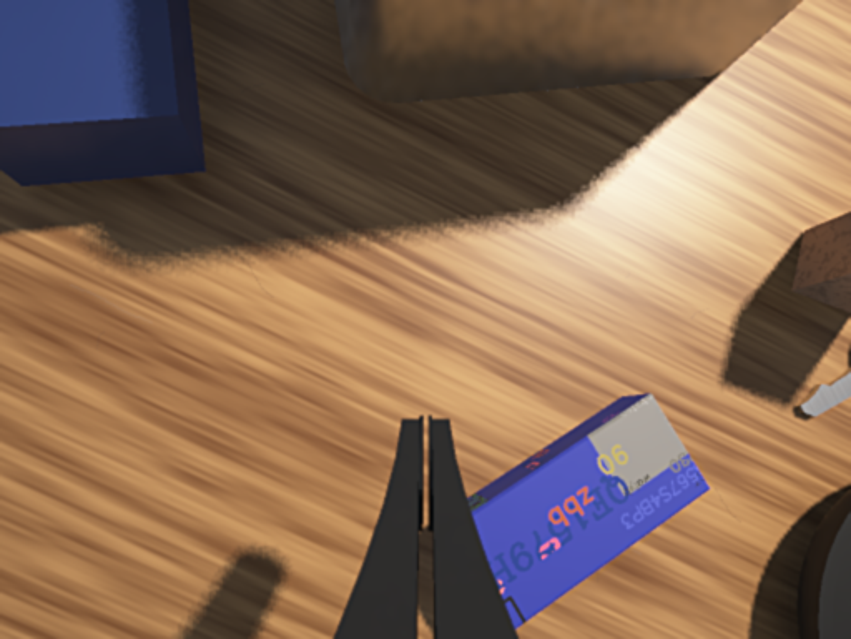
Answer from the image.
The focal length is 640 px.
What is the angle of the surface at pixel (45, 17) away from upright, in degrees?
90°.
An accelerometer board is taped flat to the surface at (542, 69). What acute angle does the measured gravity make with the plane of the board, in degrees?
0°.
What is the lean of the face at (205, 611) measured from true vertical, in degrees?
90°.
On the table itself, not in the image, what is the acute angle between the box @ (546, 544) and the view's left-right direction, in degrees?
31°.
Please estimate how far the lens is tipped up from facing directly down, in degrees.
13°.
